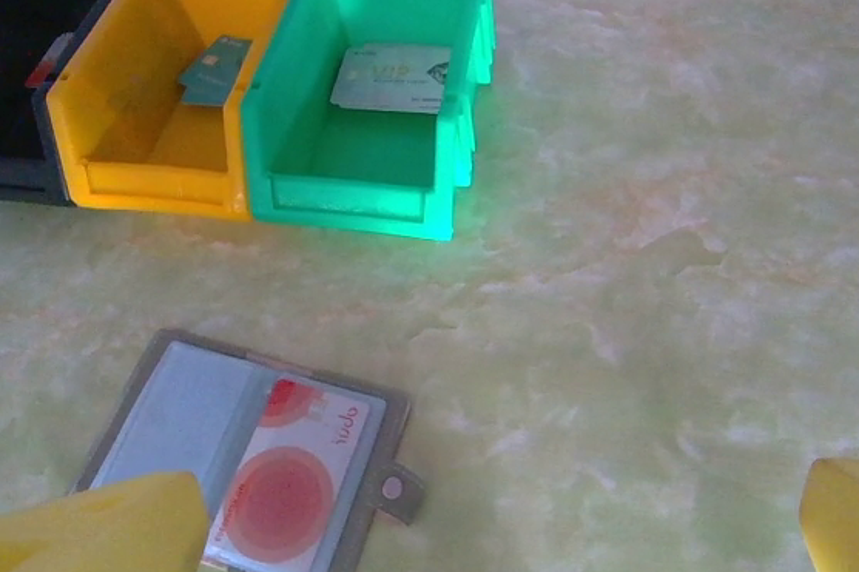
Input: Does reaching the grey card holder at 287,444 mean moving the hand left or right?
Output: left
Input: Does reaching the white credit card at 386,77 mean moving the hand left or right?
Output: left
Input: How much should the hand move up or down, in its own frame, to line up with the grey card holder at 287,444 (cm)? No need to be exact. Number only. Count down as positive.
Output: 14
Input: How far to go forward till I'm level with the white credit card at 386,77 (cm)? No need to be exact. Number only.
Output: 36
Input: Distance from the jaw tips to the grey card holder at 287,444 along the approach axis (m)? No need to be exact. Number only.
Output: 0.17
